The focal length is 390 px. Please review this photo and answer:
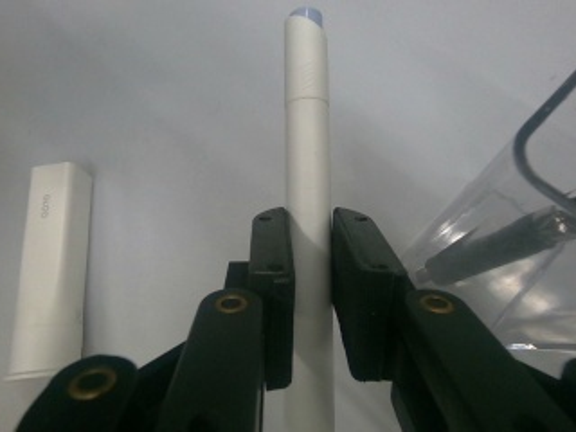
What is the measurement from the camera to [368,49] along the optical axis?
202 mm

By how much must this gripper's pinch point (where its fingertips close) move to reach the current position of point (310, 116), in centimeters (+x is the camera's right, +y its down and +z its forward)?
(0.3, -3.0, -2.1)

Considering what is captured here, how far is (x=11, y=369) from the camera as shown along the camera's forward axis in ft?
0.45

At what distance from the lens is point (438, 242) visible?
168 millimetres

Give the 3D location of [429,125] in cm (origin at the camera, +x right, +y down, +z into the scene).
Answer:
(6.6, -4.2, 18.6)

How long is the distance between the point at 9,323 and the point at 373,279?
0.558ft

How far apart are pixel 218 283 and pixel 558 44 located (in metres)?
0.20

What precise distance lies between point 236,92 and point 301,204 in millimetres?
127

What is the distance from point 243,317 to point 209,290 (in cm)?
10.7

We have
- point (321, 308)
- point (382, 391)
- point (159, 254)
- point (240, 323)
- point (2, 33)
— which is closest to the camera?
point (240, 323)

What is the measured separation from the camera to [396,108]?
190 mm

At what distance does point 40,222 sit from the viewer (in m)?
0.16

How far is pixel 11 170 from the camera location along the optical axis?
0.620 ft

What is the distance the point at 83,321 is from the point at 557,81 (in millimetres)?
242

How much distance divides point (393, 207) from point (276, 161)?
2.24 inches

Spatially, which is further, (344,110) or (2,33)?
(2,33)

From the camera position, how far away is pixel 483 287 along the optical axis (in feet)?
0.53

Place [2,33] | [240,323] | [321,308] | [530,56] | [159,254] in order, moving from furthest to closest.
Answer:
1. [2,33]
2. [530,56]
3. [159,254]
4. [321,308]
5. [240,323]

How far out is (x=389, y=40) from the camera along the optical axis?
203 mm

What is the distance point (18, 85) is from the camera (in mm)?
205

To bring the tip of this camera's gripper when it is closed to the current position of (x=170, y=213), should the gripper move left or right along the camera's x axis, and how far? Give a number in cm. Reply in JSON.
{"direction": "left", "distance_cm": 5.7}

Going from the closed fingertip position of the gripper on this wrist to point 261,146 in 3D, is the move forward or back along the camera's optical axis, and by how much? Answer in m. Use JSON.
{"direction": "forward", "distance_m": 0.074}

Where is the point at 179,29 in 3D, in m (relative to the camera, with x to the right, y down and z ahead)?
(-0.060, -0.103, 0.213)

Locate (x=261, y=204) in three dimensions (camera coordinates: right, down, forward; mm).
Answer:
(-12, -5, 177)

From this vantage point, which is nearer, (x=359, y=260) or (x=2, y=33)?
(x=359, y=260)

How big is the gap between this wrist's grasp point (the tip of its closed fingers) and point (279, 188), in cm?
7.0

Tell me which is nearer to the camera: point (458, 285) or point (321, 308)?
point (321, 308)
